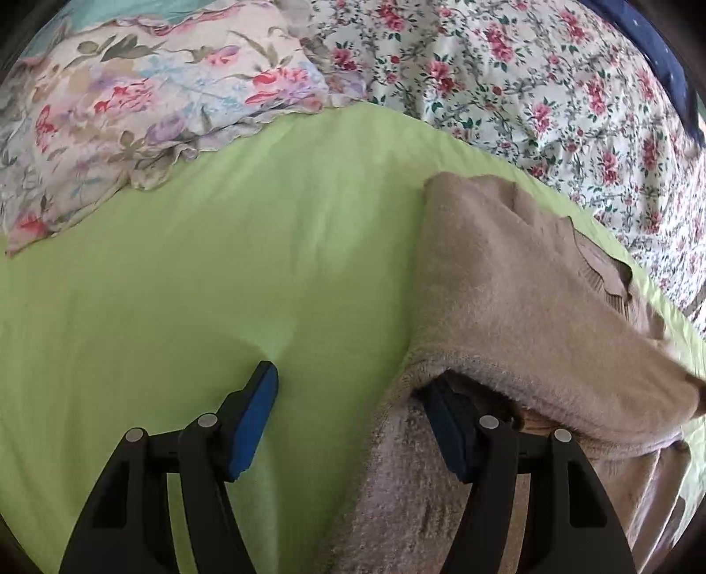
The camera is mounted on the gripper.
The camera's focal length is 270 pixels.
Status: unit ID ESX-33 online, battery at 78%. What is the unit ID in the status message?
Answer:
The unit ID is ESX-33.
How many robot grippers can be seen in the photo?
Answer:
Two grippers can be seen.
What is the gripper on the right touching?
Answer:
A brown fuzzy garment.
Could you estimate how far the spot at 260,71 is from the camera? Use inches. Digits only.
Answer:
7.6
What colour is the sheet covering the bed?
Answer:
The sheet is lime green.
